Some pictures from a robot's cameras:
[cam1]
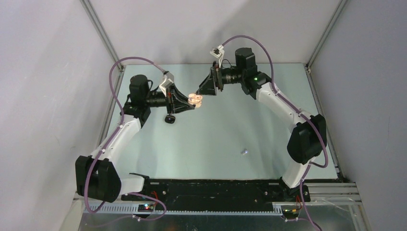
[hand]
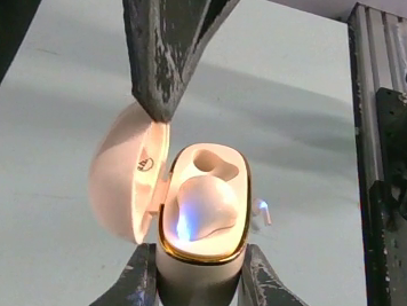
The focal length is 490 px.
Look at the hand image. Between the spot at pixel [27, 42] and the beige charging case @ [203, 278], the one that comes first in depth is the beige charging case @ [203, 278].
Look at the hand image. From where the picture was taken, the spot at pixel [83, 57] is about 60.3 cm away.
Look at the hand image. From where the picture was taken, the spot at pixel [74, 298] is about 40.8 cm away.
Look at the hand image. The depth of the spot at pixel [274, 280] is 10.9 cm.
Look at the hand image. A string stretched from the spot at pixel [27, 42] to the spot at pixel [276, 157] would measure 32.5 cm.
